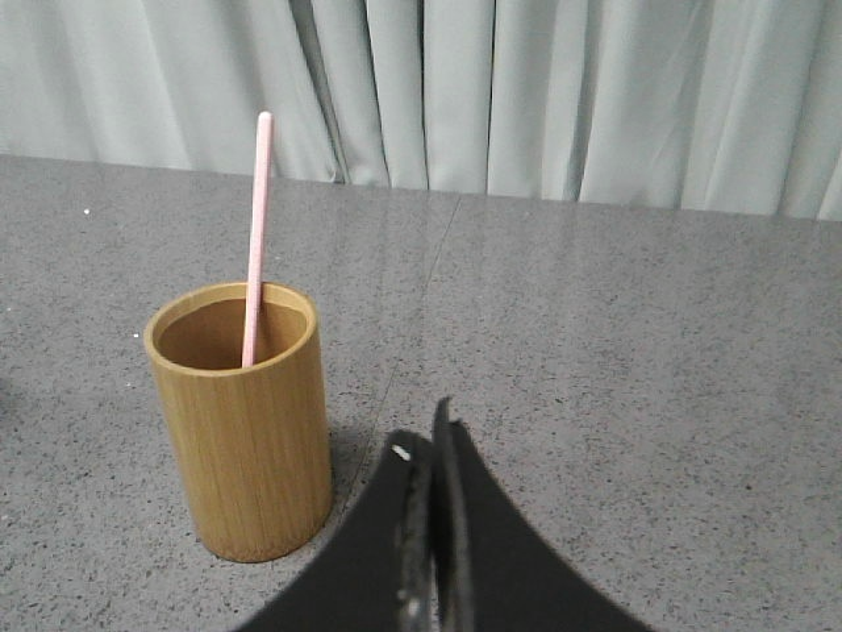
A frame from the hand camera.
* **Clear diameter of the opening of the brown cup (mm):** 77
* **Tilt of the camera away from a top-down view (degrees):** 56
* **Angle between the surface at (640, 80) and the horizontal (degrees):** 89
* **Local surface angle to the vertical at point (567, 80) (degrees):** 2
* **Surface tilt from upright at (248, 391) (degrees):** 0
